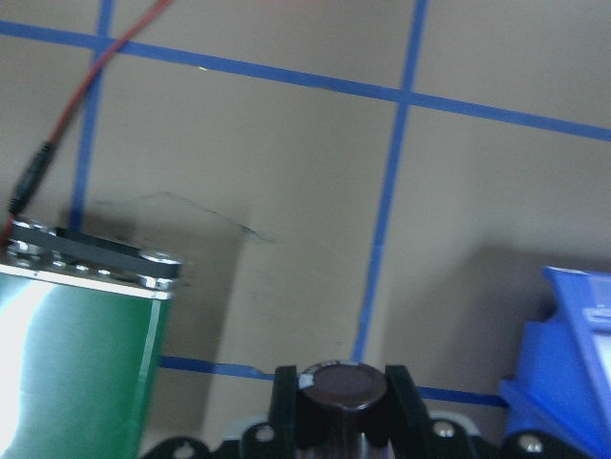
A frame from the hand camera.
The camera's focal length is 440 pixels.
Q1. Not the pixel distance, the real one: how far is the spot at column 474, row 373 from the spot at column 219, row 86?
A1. 12.3 inches

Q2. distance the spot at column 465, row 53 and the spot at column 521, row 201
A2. 5.0 inches

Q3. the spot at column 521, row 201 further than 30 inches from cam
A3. no

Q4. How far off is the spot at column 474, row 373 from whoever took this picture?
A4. 14.7 inches

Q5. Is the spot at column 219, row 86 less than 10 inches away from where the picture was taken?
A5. no

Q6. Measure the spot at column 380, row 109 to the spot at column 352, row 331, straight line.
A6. 7.1 inches

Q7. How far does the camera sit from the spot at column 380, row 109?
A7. 13.7 inches

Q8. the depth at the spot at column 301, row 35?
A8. 13.4 inches

